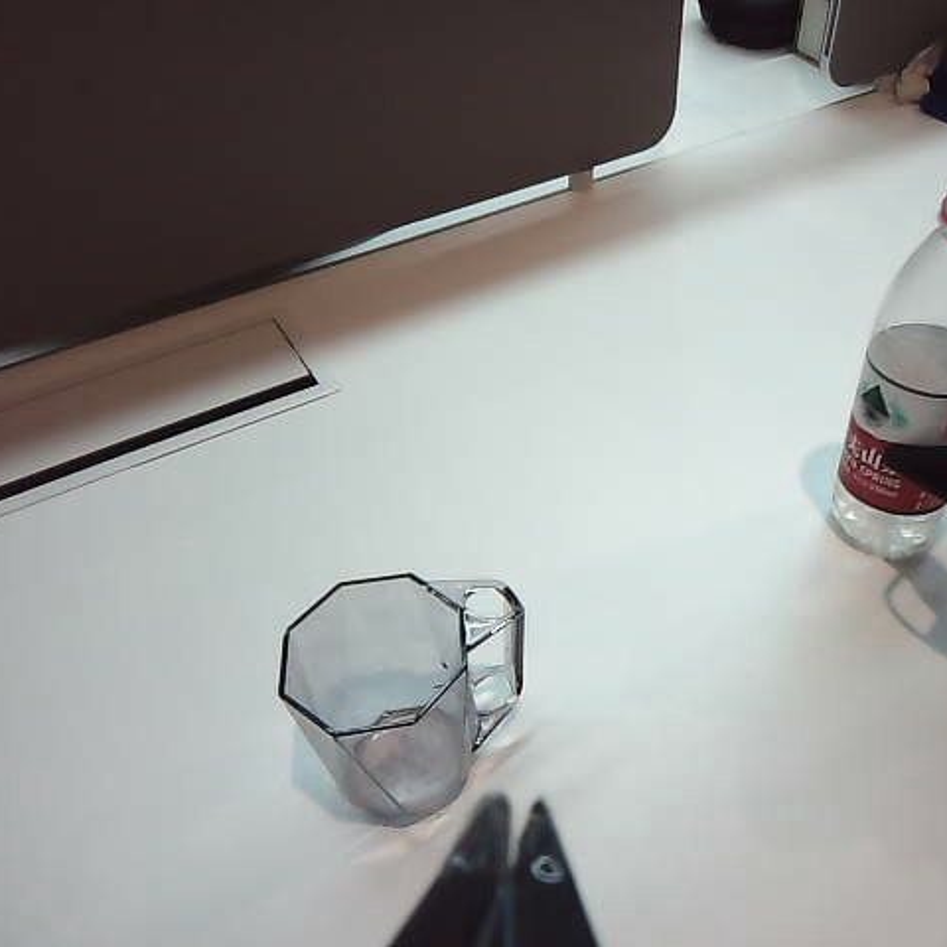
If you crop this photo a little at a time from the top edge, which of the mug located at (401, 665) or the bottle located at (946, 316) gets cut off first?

The bottle.

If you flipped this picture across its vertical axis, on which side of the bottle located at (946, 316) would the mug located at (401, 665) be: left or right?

Right.

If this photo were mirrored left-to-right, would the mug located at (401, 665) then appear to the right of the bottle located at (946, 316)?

Yes.

